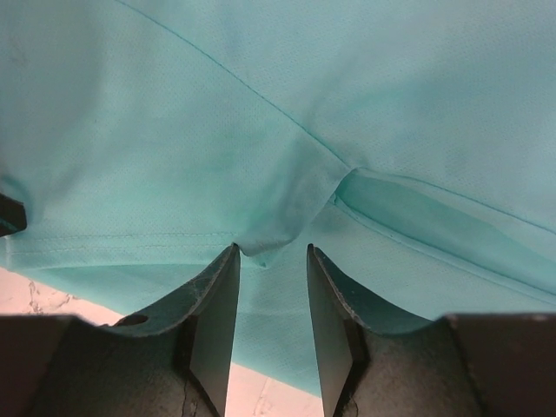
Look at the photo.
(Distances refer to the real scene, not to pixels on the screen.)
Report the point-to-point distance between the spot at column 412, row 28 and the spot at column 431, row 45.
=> 1.2 centimetres
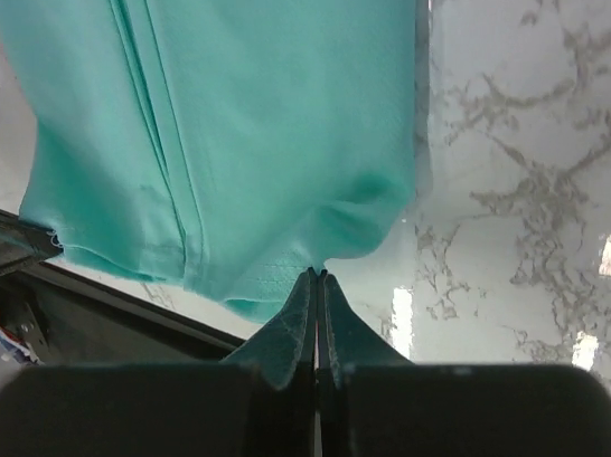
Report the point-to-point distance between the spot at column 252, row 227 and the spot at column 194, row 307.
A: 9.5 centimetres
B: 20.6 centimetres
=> A
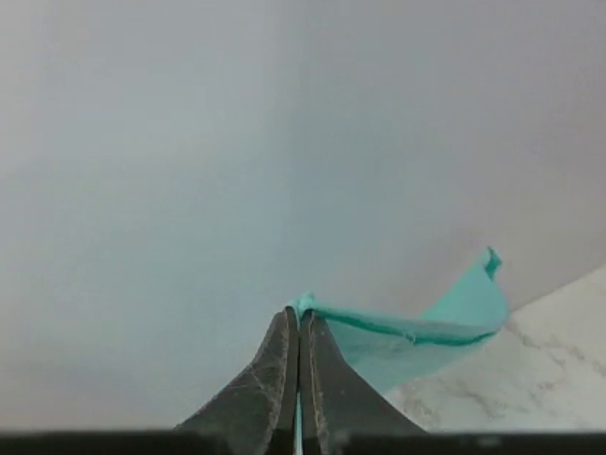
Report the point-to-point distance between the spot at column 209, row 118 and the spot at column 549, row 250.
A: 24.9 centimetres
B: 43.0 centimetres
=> B
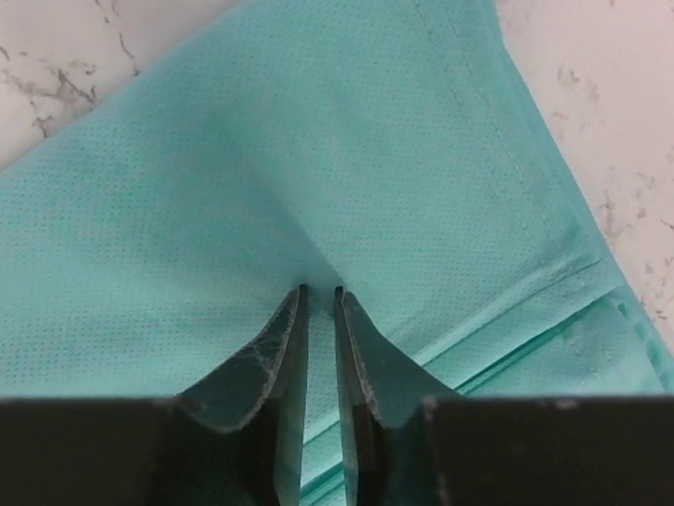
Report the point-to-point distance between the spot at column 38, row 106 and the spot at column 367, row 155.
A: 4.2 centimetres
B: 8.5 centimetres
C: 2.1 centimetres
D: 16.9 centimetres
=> B
